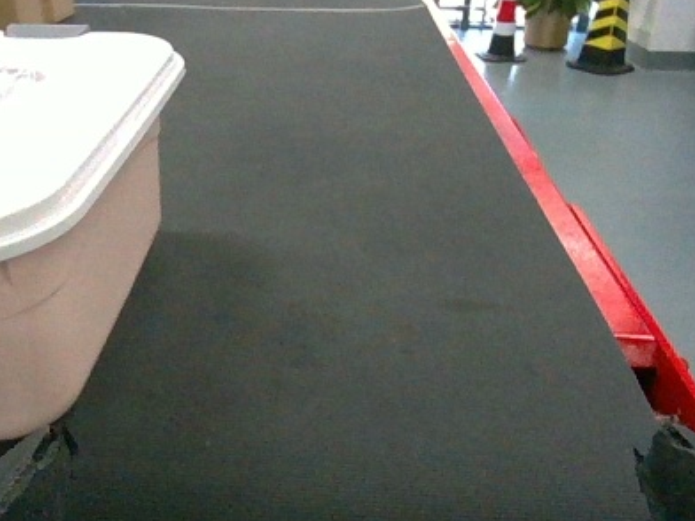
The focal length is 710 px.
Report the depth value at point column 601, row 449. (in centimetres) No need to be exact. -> 42
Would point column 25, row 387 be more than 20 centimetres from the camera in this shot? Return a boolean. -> True
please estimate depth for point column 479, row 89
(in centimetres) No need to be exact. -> 106
